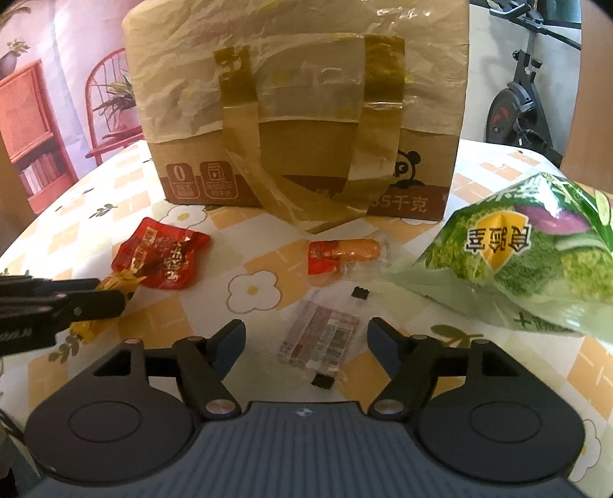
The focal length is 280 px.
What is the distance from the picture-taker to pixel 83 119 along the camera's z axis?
69.7 centimetres

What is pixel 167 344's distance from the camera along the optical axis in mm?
167

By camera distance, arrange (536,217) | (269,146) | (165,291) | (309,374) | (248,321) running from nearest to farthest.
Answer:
1. (536,217)
2. (309,374)
3. (248,321)
4. (165,291)
5. (269,146)

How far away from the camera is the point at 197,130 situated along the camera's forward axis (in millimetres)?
224

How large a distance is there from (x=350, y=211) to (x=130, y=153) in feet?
1.73

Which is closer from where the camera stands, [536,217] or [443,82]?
[536,217]

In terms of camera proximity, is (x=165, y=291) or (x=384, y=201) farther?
(x=384, y=201)

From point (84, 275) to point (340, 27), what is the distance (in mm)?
307

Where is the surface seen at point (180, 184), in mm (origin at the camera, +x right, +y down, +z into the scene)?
(-129, -72, 273)

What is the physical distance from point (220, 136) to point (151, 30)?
0.12 meters

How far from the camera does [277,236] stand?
0.794 feet

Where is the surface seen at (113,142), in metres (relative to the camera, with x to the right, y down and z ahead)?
(-0.714, -0.418, 0.838)

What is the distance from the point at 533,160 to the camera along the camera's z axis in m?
0.35

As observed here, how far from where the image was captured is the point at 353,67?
166 millimetres

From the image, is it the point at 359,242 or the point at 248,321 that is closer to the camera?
the point at 248,321

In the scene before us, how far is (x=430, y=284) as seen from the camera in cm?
16.9

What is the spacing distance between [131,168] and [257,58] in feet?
1.18

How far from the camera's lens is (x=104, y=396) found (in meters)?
0.05

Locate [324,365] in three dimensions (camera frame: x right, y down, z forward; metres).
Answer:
(0.011, 0.062, 0.152)

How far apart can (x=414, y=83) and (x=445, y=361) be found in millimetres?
178

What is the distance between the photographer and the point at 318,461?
0.134ft

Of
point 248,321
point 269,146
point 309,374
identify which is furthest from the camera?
point 269,146

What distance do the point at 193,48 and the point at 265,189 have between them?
0.442ft
